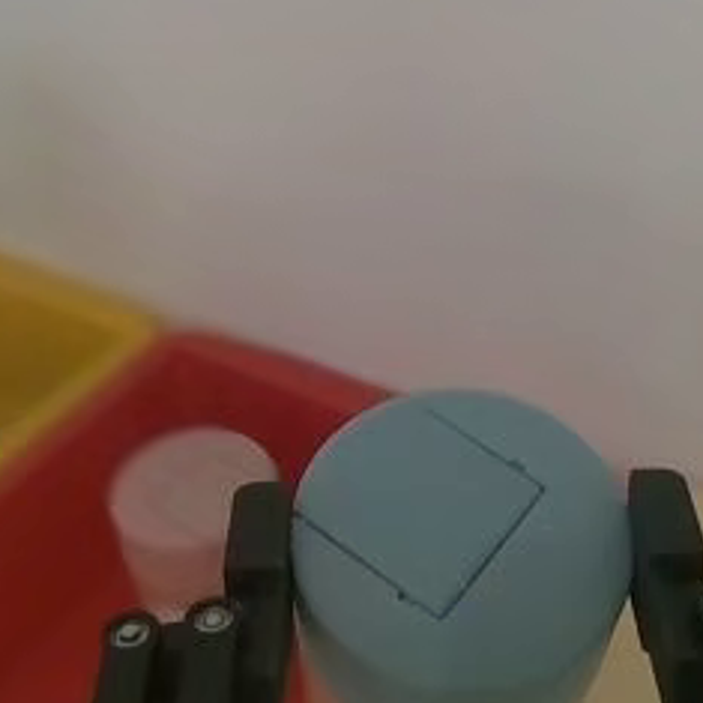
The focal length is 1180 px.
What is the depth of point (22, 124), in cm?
44.1
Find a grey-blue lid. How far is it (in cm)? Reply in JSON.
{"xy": [447, 563], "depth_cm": 16.2}
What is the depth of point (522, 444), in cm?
17.2
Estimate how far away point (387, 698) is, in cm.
15.8
